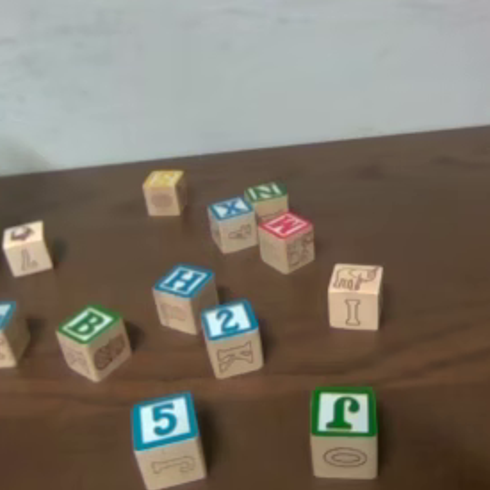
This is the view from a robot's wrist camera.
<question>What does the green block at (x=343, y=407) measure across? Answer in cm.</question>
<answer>3.0</answer>
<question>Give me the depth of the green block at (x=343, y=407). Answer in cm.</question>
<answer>27.2</answer>
